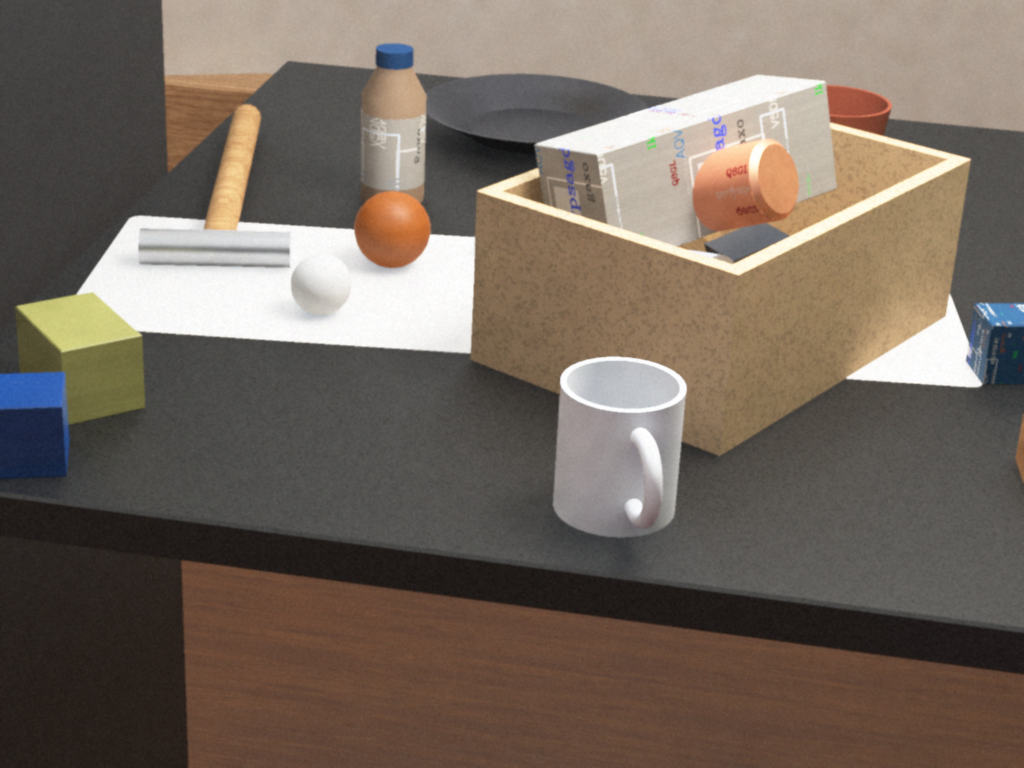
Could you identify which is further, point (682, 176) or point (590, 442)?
point (682, 176)

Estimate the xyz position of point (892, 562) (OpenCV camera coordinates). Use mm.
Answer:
(213, 100, 1062)

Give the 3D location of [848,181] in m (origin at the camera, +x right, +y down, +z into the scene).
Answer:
(0.245, -0.148, 1.385)

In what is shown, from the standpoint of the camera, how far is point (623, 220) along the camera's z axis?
1.208 metres

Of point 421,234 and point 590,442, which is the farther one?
point 421,234

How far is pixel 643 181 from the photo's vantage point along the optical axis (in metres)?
1.211

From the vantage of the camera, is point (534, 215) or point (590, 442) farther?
point (534, 215)

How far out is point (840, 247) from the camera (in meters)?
1.211

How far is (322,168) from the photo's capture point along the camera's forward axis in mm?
1614

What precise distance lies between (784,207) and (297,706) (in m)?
1.445

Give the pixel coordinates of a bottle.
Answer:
(393, 126)

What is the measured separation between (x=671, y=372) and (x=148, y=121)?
0.978 meters

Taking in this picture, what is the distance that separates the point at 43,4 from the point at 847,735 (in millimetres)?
1432

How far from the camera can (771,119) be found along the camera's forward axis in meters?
1.261

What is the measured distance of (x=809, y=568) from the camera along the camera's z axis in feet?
3.452

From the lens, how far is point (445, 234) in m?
1.488

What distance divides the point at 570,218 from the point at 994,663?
377 millimetres

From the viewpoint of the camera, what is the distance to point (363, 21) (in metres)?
3.703
